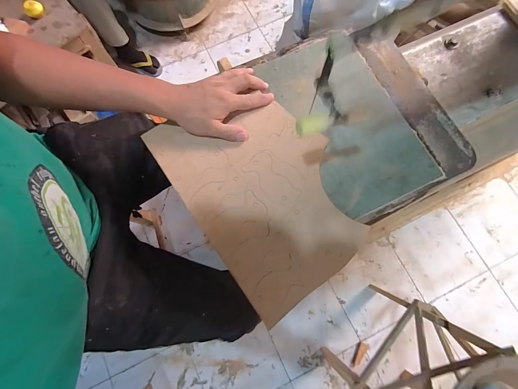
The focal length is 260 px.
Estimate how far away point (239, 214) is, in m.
0.405
